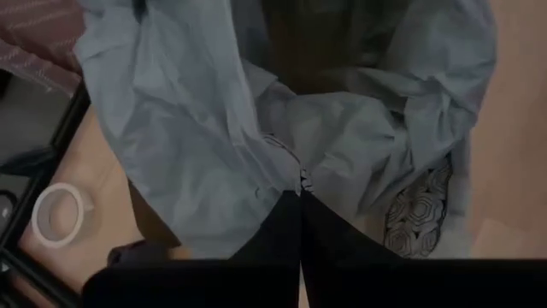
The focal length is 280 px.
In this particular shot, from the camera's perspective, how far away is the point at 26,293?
435mm

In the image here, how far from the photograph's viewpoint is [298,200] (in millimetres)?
96

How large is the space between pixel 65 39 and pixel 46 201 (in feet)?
2.445

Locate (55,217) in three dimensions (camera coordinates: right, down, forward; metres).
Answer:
(-0.365, 0.101, 0.453)

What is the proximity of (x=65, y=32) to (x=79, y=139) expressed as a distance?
0.696 metres

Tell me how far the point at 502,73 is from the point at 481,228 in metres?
0.192

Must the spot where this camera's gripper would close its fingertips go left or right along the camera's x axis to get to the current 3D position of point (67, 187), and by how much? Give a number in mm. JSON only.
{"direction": "left", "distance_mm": 343}

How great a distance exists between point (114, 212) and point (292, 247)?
454 mm

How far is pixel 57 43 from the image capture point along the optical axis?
35.70 inches

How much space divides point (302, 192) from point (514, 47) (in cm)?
40.0

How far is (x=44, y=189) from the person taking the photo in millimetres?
466

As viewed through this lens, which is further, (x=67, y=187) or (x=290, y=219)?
(x=67, y=187)

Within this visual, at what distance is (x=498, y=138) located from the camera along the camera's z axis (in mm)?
329

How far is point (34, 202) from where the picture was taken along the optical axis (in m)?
0.460

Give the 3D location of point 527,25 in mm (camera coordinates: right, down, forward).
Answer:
(314, -163, 342)

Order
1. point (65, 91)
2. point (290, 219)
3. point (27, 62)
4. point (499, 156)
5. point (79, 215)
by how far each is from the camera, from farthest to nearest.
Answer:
point (65, 91) > point (27, 62) > point (79, 215) > point (499, 156) > point (290, 219)

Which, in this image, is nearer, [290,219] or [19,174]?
[290,219]

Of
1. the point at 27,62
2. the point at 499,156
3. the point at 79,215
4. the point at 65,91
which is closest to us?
the point at 499,156

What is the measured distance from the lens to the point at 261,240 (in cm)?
6.7

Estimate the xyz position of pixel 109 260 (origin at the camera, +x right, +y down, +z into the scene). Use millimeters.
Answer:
(-218, 137, 360)

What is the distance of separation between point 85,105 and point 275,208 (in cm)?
51.4

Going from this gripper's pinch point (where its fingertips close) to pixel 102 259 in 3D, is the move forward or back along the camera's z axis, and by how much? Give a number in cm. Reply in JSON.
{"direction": "forward", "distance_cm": 31.4}

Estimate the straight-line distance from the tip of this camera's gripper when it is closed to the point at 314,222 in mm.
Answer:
30

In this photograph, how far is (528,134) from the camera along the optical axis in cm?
32.3

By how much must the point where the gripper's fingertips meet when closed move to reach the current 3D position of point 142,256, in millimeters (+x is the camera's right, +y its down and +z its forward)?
(-184, 111, 250)

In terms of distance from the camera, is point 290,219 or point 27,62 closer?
point 290,219

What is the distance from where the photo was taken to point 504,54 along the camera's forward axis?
342 millimetres
